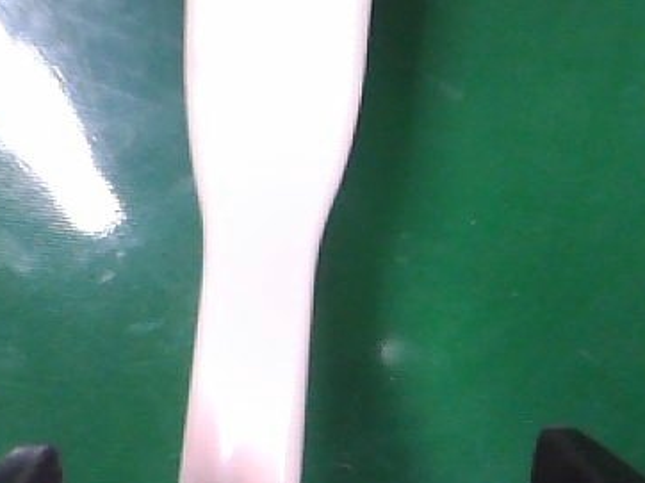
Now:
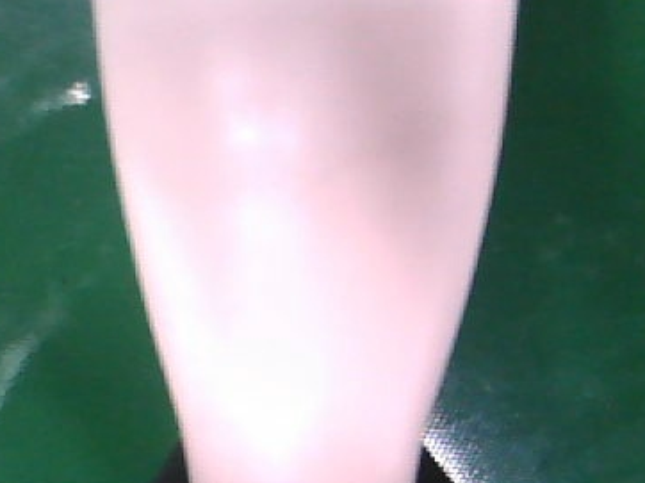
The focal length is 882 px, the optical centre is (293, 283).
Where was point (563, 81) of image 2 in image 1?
[401, 152]
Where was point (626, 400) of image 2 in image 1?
[468, 376]
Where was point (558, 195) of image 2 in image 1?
[405, 224]
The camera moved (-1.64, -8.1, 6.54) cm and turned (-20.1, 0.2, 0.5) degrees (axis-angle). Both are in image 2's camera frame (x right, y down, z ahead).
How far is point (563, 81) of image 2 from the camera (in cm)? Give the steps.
Same point in image 1: (401, 152)
Lens distortion: small
With the camera's turn undone = (401, 152) rotated by (20.1, -0.2, -0.5) degrees = (409, -198)
Shift in y = -198 − 81 = -279 px
Pixels from centre = -198 − 283 = -481 px
Depth = (focal length × move down − pixels from centre × move ahead) / shift = (882 × (-8.1) − (-481) × 6.54) / (-279) = (-7144.2 − (-3145.74)) / (-279) = -3998.46 / (-279) = 14.3 cm
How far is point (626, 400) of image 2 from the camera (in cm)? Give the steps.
Same point in image 1: (468, 376)
Lens distortion: small
With the camera's turn undone = (468, 376) rotated by (20.1, -0.2, -0.5) degrees = (469, 60)
Shift in y = 60 − 400 = -340 px
Pixels from centre = 60 − 283 = -223 px
Depth = (focal length × move down − pixels from centre × move ahead) / shift = (882 × (-8.1) − (-223) × 6.54) / (-340) = (-7144.2 − (-1458.42)) / (-340) = -5685.78 / (-340) = 16.7 cm
